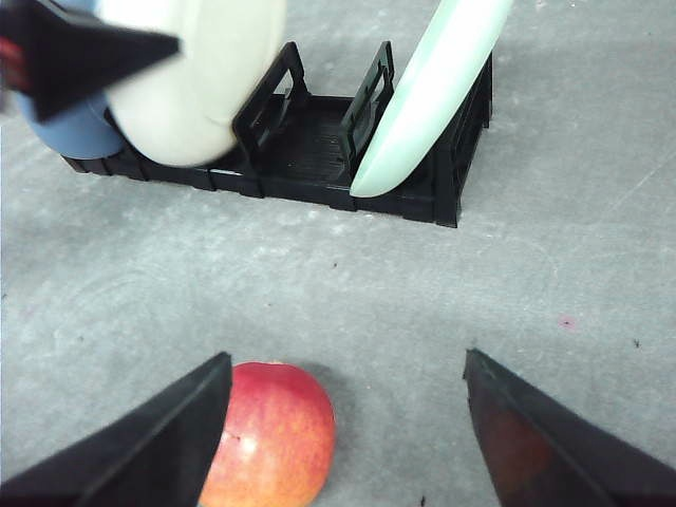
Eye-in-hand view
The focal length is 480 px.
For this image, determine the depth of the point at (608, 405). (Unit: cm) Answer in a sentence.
Seen from the camera, the point at (608, 405) lies at a depth of 26 centimeters.
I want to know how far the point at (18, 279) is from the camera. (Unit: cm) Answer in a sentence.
In camera coordinates, the point at (18, 279) has a depth of 42 centimeters.
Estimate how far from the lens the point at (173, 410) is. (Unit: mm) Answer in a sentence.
The camera is separated from the point at (173, 410) by 92 millimeters.
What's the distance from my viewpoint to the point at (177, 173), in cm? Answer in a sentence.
From where the picture was taken, the point at (177, 173) is about 43 centimeters away.
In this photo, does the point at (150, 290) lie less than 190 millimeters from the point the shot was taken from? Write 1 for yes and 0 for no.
0
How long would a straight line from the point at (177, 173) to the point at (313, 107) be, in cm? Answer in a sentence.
The actual distance between the point at (177, 173) and the point at (313, 107) is close to 14 centimeters.
